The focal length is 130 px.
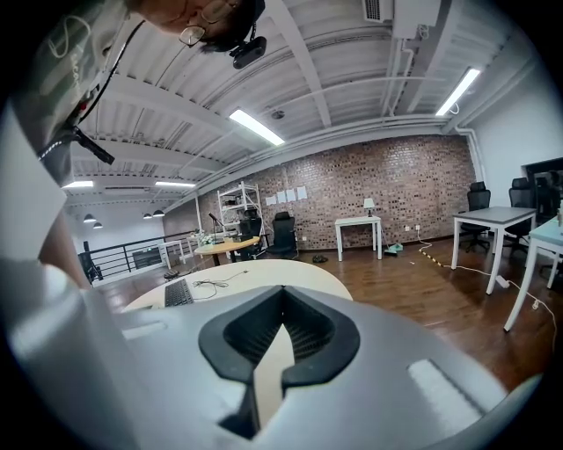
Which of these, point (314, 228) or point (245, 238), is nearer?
point (245, 238)

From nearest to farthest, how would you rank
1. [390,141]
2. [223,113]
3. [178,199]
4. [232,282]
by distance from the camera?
[232,282] → [223,113] → [390,141] → [178,199]

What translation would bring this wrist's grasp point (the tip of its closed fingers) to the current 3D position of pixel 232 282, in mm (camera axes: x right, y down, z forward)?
(-264, 264, 517)

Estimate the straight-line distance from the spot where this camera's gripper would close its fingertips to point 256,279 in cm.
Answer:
60.0

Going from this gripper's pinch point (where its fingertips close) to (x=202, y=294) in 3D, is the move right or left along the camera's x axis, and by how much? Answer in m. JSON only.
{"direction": "left", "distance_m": 0.373}

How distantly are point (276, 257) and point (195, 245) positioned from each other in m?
3.49

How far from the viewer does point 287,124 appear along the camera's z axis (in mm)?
2462

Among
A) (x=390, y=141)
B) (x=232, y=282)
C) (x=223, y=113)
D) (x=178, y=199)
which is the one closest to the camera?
(x=232, y=282)

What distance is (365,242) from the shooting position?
2.63 meters

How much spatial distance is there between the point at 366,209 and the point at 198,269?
424.1 cm

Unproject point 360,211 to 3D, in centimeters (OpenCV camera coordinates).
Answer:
(160.0, -21.2, 262.1)

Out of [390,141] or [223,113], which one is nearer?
[223,113]

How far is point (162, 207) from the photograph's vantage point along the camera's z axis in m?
4.46

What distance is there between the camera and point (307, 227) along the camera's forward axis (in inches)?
124.39

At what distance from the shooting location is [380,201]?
2.42m

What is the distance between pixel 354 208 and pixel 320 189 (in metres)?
0.85

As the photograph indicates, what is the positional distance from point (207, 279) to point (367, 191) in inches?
118.45

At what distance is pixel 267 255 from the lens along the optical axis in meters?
3.45

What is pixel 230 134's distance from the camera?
211.8 centimetres

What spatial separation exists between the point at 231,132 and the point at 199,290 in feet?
7.55

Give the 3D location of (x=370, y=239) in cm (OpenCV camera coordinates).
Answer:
(184.9, 39.6, 258.0)

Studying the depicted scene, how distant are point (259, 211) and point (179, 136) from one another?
2626 millimetres

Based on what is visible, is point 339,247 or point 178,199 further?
point 178,199

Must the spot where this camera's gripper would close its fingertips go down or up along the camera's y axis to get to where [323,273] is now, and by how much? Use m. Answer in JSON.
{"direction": "down", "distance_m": 0.200}

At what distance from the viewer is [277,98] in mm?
1725

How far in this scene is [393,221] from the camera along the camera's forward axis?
2.34 meters

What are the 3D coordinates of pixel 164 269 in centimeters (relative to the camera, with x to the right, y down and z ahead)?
(-363.1, 145.5, 306.9)
